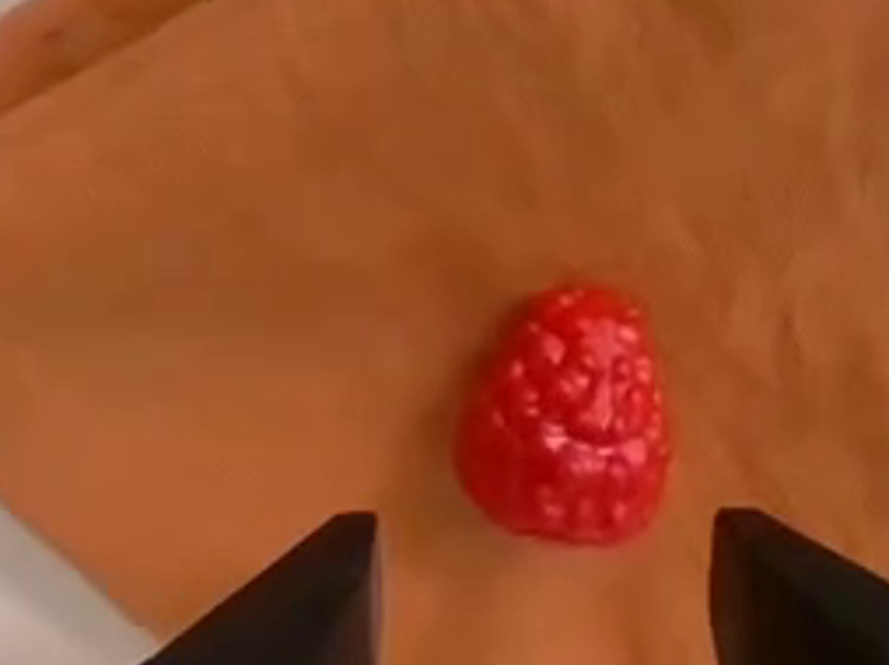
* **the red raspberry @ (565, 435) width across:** 0.8 in
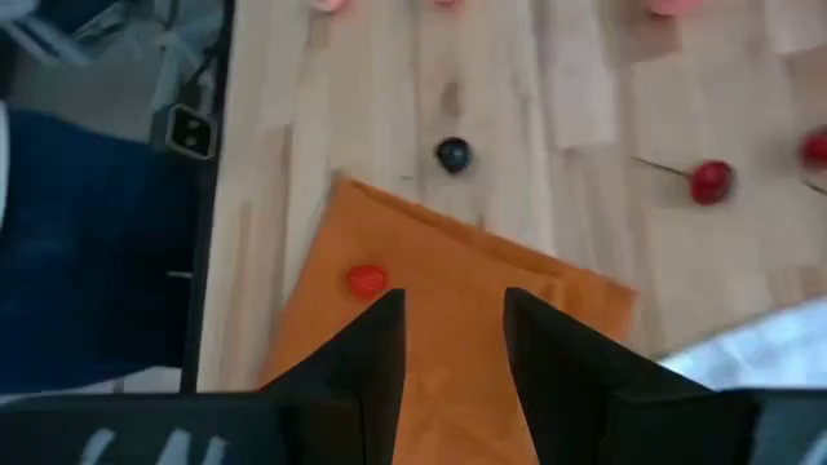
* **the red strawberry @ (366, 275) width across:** 1.1 in
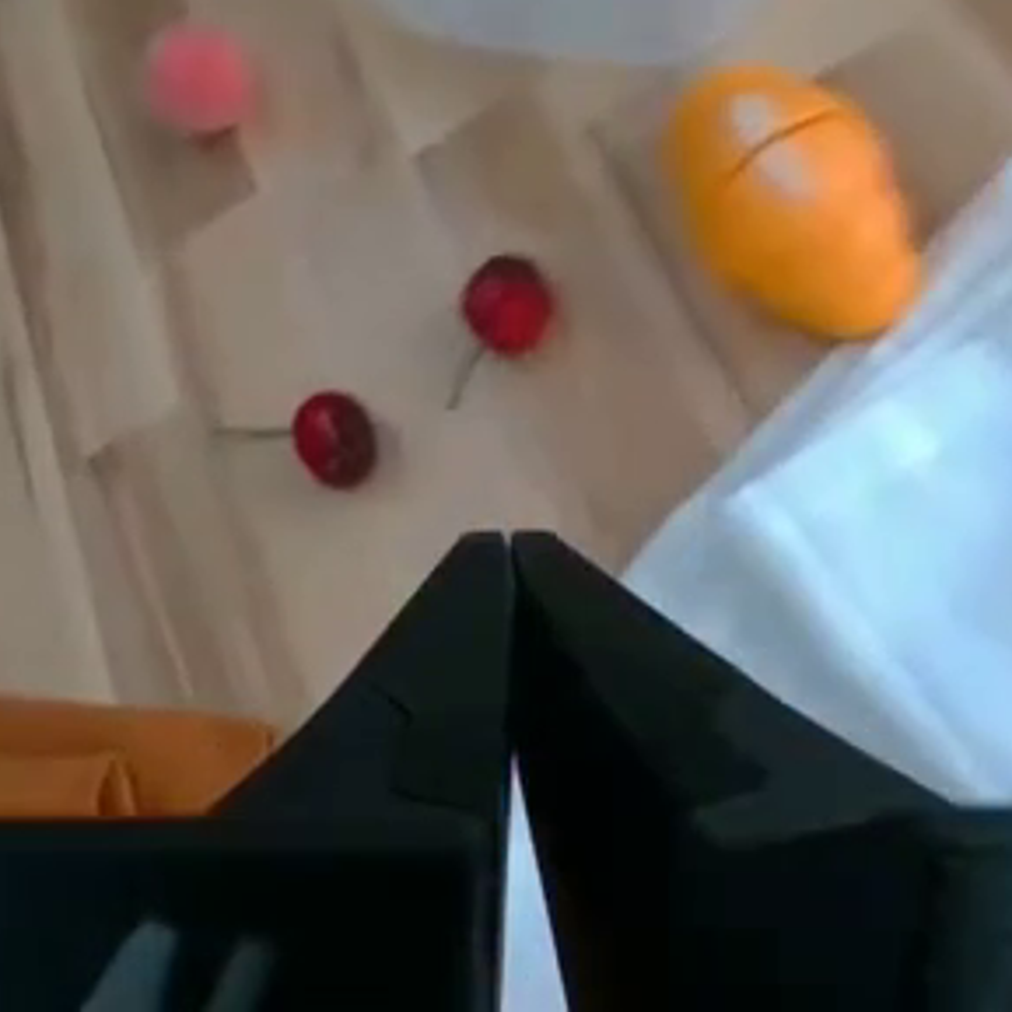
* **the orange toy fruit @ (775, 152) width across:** 1.6 in
